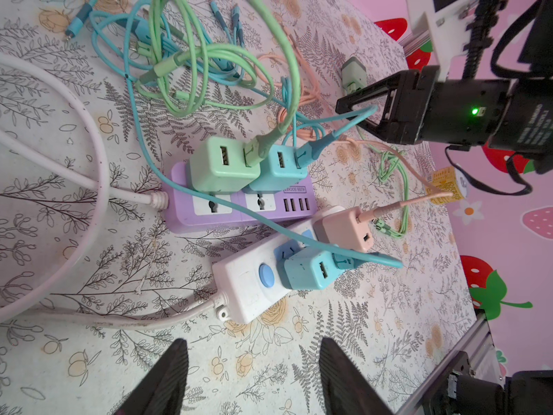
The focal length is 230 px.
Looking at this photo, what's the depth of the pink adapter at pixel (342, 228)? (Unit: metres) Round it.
0.23 metres

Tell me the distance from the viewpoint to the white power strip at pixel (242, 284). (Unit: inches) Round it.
7 inches

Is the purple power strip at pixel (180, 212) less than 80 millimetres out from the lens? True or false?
false

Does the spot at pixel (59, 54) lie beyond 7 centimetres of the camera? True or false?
true

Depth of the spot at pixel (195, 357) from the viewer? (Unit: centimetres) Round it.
18 centimetres

